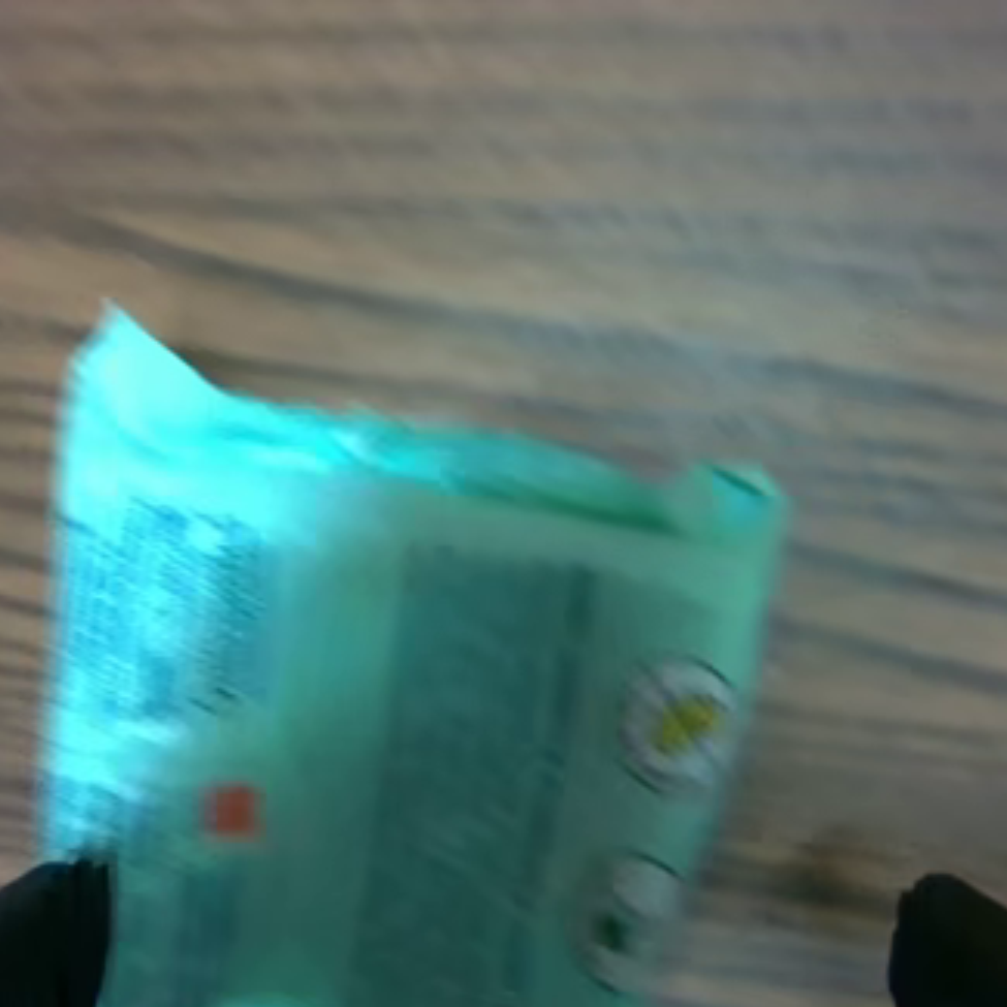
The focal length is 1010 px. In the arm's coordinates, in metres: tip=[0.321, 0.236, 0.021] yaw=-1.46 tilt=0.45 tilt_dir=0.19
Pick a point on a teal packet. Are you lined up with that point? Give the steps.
Teal packet: at (407, 773)
Spot straight below the gripper: (506, 903)
Offset right in the image ≈ -0.010 m
Offset up in the image ≈ 0.013 m
Image right, in the arm's axes = (cos(yaw), sin(yaw)) = (cos(-1.46), sin(-1.46)) = (0.111, -0.994)
Image up, in the arm's axes = (-sin(yaw), cos(yaw)) = (0.994, 0.111)
Move = offset right * image right + offset up * image up = -0.010 * (0.111, -0.994) + 0.013 * (0.994, 0.111) = (0.012, 0.011) m
New position = tip + move = (0.321, 0.236) + (0.012, 0.011) = (0.333, 0.247) m
Distance to move = sqrt(0.012^2 + 0.011^2) = 0.016 m
Lined up (within 0.02 m)? 0.016 < 0.02, so yes
